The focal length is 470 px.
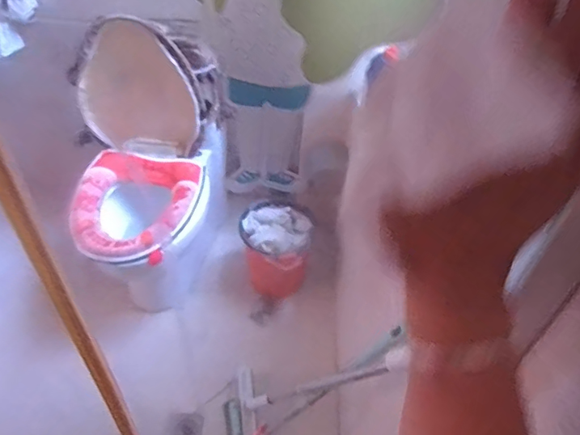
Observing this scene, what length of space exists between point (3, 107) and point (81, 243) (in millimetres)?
729

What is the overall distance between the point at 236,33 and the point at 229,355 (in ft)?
5.05

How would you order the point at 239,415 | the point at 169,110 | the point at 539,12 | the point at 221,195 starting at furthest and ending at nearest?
the point at 221,195, the point at 169,110, the point at 239,415, the point at 539,12

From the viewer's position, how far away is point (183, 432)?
4.440ft

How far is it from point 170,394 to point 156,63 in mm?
1074

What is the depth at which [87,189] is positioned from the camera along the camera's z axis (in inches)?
56.39

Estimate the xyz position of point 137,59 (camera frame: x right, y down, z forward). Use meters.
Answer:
(-0.430, -0.445, 1.340)

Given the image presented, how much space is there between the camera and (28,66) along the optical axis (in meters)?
1.57

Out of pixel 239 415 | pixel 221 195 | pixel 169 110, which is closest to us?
pixel 239 415

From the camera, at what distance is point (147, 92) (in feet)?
4.64

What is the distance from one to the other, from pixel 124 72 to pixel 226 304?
0.82m

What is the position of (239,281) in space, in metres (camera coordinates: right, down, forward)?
(-0.176, 0.226, 1.664)

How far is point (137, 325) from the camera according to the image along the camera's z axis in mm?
1637

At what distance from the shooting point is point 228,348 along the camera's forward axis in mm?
1639

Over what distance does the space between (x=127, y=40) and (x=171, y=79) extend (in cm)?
16.0

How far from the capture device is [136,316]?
1637 mm

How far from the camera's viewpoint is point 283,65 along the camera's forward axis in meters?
0.22

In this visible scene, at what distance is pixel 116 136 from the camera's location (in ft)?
4.81

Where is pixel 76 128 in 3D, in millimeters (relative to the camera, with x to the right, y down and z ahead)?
(-820, -340, 1835)

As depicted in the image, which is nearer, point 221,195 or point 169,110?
point 169,110

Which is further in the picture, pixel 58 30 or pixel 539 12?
pixel 58 30

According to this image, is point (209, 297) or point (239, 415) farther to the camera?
point (209, 297)

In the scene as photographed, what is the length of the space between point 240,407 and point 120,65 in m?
1.02
